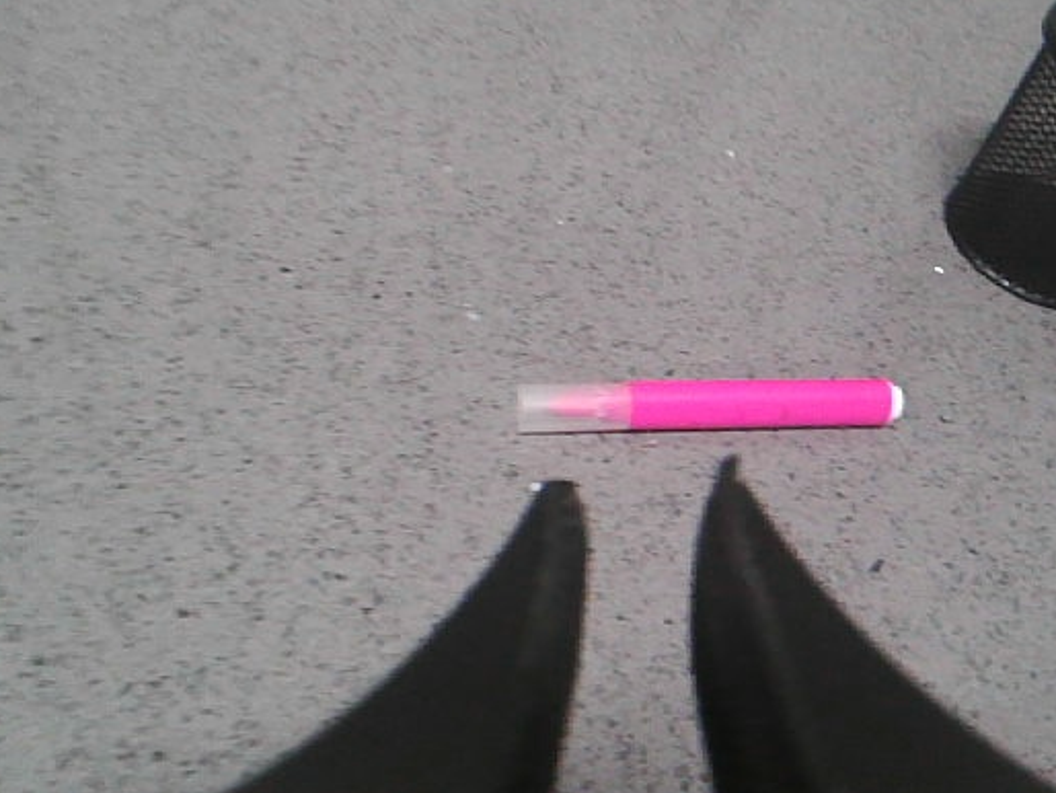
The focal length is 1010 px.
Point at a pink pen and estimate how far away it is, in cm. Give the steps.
Position in the image: (767, 403)
Endpoints: (518, 408), (902, 400)
Size in the image = √((902 − 518)² + (408 − 400)²) = 384 px
Real size ≈ 13.0 cm
Depth = focal length × real size ÷ size in the image = 1010 × 13.0 ÷ 384 = 34.2 cm
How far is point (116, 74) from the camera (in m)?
0.385
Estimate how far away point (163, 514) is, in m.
0.273
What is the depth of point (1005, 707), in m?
0.289
